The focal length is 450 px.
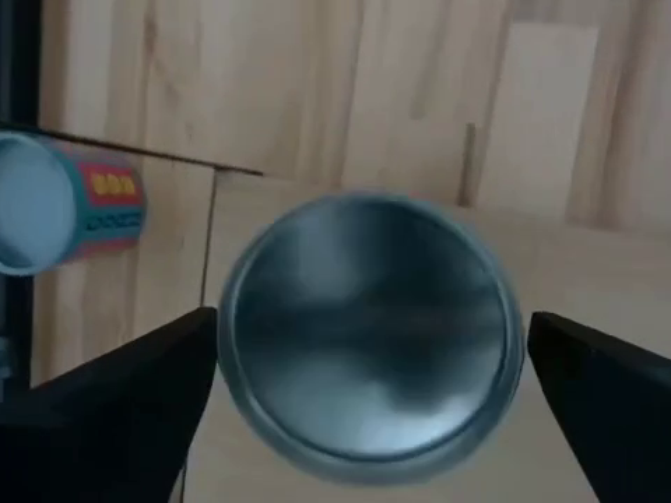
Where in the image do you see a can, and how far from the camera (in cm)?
(369,336), 9.5 cm

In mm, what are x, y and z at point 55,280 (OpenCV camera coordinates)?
(-169, 17, 274)

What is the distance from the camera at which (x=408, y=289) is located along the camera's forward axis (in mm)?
94

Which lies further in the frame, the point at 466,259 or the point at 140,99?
the point at 140,99

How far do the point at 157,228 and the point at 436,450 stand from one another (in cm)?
21.4

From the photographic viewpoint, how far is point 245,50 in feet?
0.789

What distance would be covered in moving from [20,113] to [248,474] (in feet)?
0.759

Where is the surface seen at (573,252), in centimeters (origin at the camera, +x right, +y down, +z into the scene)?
(9.8, 0.0, 18.3)

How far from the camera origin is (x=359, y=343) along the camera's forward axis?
0.313 ft

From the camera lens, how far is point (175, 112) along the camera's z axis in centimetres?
25.1

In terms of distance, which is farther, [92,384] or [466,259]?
[466,259]

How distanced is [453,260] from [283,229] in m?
0.036

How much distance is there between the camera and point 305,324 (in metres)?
0.097

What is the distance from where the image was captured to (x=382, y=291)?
9.5cm

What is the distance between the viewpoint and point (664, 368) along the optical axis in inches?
2.92

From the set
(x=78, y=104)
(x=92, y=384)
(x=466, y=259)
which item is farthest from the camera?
(x=78, y=104)

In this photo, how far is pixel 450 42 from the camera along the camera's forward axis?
0.223 metres

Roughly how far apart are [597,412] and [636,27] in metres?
0.207
